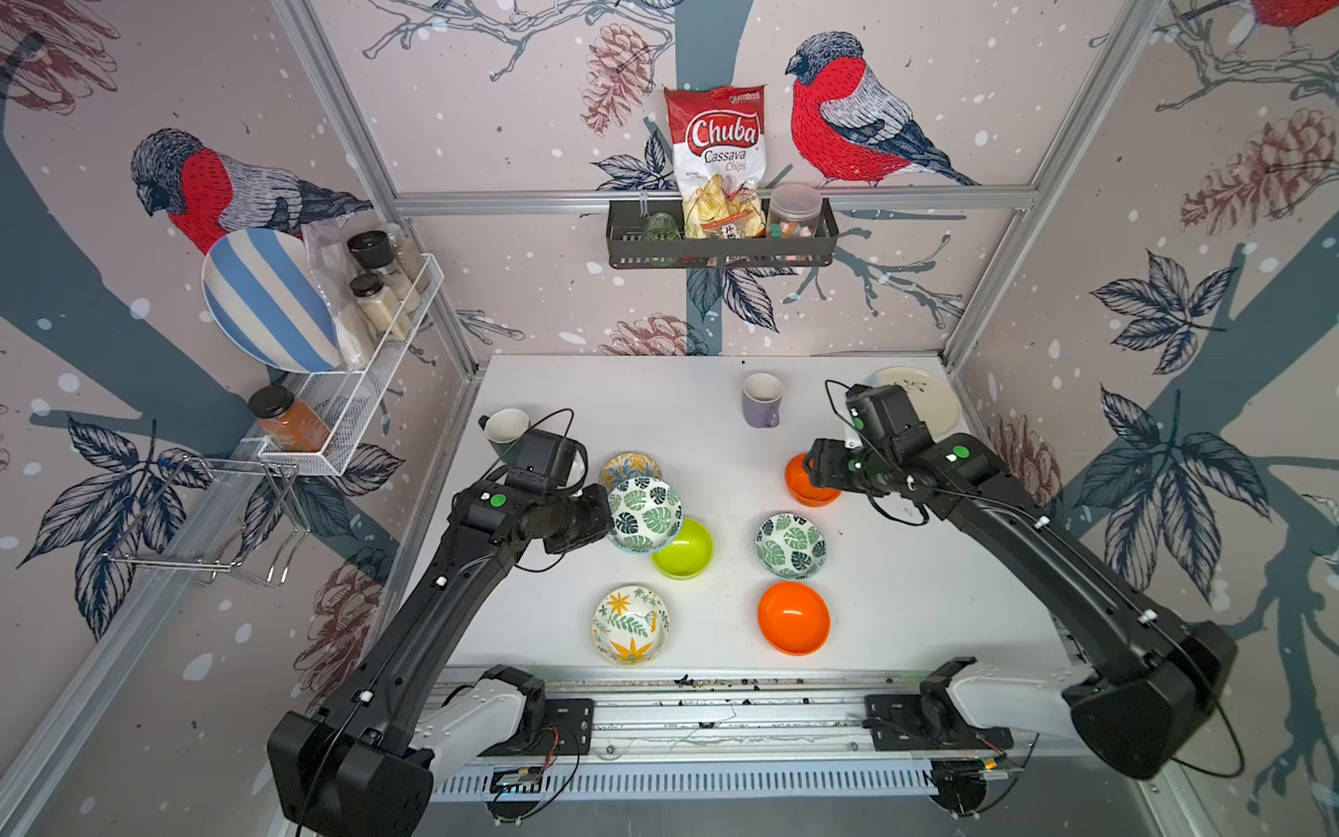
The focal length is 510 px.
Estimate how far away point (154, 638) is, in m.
0.502
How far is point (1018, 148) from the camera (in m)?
0.908
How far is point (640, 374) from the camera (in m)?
1.243
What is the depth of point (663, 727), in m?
0.758
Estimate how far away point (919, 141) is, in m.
0.902
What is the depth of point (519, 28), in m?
0.772
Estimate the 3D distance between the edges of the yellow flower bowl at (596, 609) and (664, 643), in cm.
12.1
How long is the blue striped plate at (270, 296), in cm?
19.4
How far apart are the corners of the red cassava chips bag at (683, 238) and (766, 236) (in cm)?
15.0
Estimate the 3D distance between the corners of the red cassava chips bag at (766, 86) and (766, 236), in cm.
23.8
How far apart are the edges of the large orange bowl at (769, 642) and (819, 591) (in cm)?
11.2
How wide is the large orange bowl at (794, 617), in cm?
11.2
